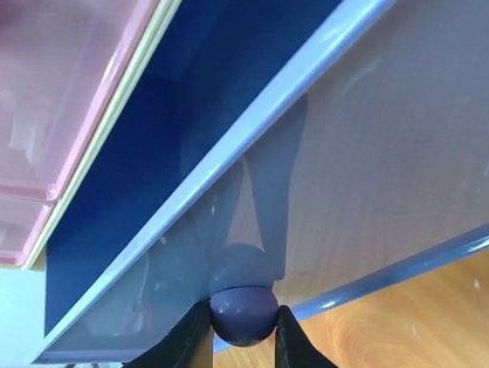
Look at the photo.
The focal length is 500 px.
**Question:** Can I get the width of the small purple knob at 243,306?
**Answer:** 1.7 cm

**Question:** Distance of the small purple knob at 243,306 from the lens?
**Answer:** 13.1 cm

